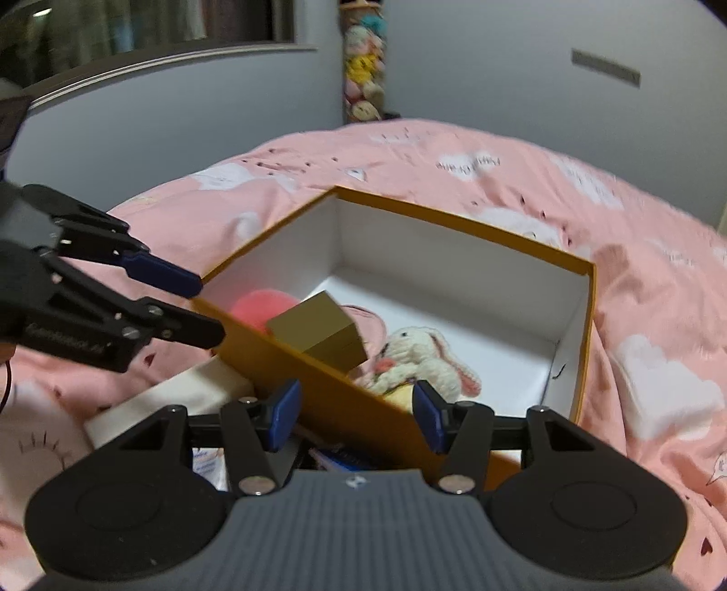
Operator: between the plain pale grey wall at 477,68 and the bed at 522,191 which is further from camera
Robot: plain pale grey wall
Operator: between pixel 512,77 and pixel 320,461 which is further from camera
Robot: pixel 512,77
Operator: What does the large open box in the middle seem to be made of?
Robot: It seems to be made of cardboard.
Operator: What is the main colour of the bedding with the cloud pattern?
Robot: The bedding is mainly pink.
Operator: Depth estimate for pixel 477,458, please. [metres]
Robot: 0.065
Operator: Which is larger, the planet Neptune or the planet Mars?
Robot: Neptune is larger than Mars.
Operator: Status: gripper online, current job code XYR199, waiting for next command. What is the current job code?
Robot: The current job code is XYR199.
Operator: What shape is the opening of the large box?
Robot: Roughly rectangular
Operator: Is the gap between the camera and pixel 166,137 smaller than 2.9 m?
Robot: yes
